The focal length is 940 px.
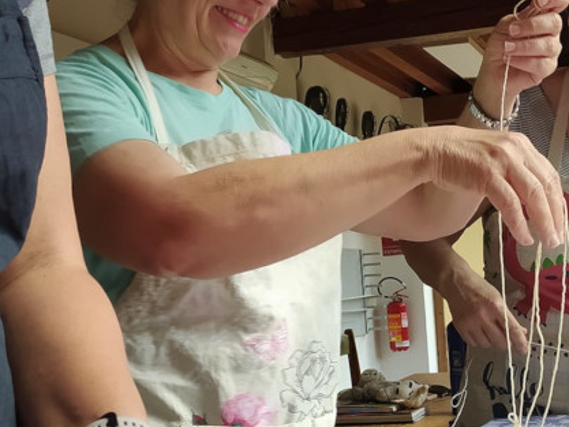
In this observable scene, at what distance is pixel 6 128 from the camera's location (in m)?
0.87

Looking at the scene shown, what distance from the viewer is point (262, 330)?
1.35 m

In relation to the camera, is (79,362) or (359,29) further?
(359,29)

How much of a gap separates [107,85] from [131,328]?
0.35 m

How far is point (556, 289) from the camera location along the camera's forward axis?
1984mm

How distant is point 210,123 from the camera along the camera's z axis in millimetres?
1535

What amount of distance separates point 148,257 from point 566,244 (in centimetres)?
58

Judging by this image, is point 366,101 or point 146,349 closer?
point 146,349

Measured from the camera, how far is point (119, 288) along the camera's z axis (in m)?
1.37

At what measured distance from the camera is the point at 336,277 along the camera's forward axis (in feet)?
4.98

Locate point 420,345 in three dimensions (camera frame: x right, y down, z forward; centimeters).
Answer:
(150, 146, 1022)

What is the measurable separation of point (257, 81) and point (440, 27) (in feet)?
5.09

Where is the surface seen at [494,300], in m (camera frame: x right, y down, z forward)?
(0.43, 0.18, 1.91)

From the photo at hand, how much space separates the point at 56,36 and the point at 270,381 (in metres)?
3.89

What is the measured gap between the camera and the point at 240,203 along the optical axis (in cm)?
113

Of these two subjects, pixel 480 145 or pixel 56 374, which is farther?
pixel 480 145

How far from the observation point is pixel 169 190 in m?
1.15

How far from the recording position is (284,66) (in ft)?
25.8

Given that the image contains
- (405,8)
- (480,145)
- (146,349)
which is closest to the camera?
(480,145)

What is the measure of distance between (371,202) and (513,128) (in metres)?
1.10

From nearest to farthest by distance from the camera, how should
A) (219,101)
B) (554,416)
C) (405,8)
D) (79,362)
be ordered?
(79,362) → (219,101) → (554,416) → (405,8)

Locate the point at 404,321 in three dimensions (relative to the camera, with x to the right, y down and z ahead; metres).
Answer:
(1.27, 1.14, 9.81)

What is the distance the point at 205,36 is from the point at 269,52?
19.1ft
